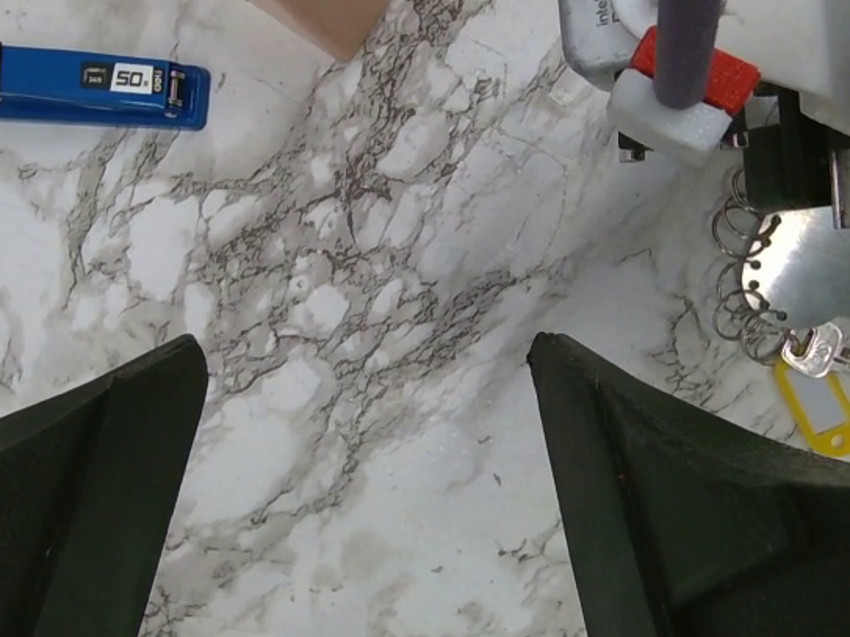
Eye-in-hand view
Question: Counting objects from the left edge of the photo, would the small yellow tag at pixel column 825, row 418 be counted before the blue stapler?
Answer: no

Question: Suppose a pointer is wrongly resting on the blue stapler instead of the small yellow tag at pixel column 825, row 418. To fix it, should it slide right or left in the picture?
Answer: right

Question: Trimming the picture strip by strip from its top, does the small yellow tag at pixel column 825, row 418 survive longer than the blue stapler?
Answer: yes

